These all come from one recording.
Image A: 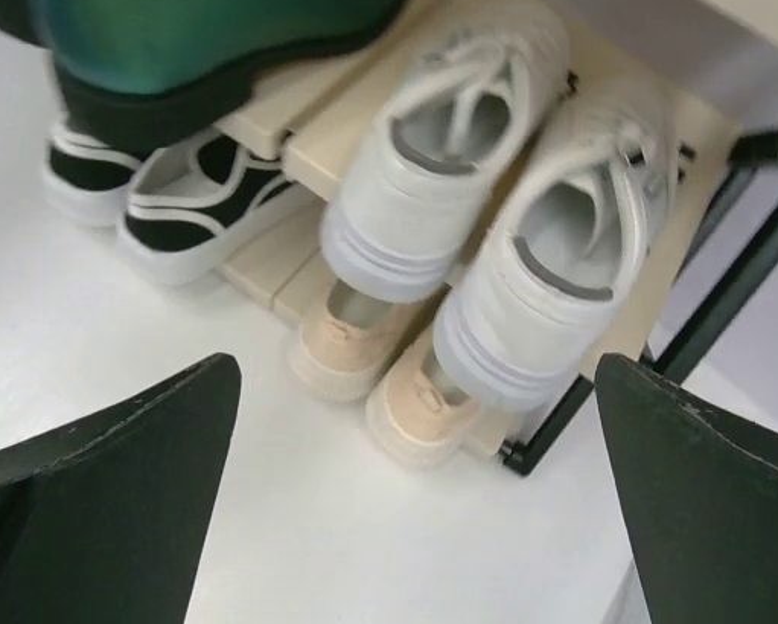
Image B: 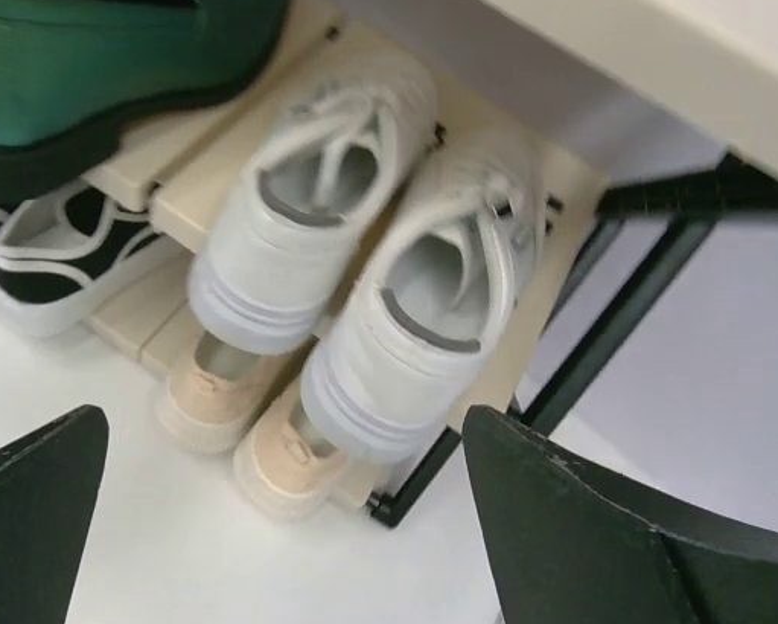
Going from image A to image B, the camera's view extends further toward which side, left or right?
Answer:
right
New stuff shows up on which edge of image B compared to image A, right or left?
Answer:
right
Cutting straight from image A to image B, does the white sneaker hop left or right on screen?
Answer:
left
